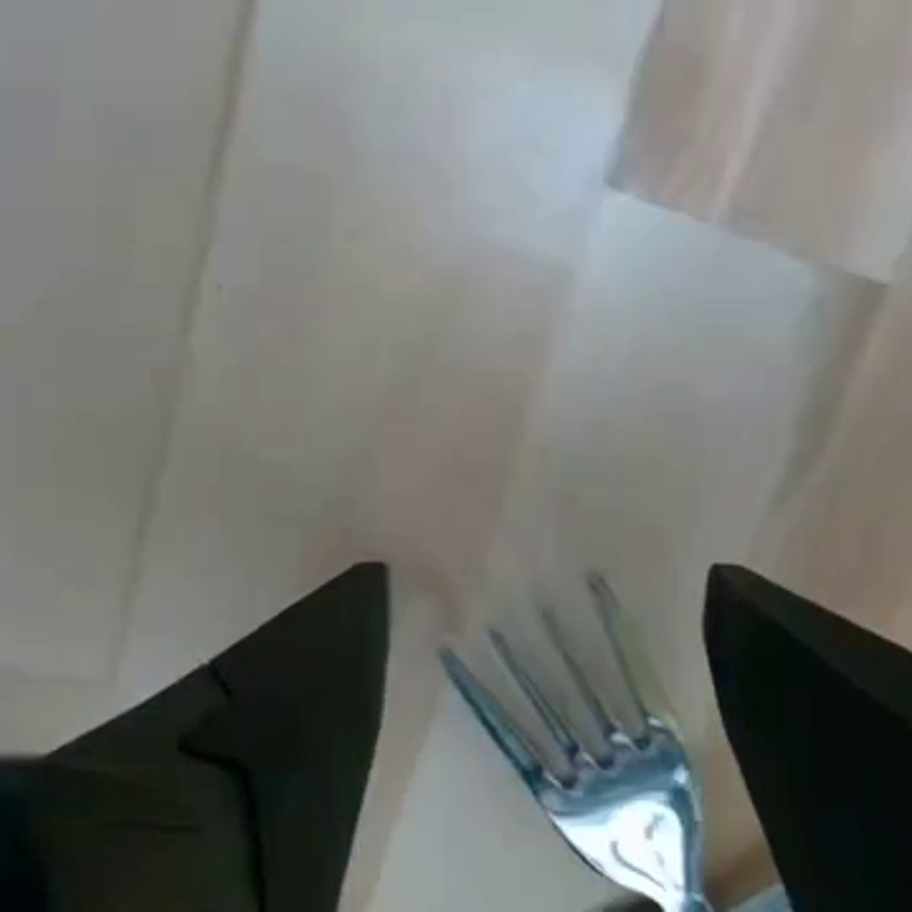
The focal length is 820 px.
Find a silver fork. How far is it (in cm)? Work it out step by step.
Pixel: (621, 799)
Edges: (537, 800), (675, 730)
Span in the image = √((675 - 537)² + (800 - 730)²) = 155 px
Physical span ≈ 2.4 cm
Depth = focal length · physical span / span in the image = 820 · 2.4 / 155 = 12.7 cm
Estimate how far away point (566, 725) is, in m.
0.121
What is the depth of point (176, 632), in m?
0.106
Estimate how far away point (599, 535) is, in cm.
11.3
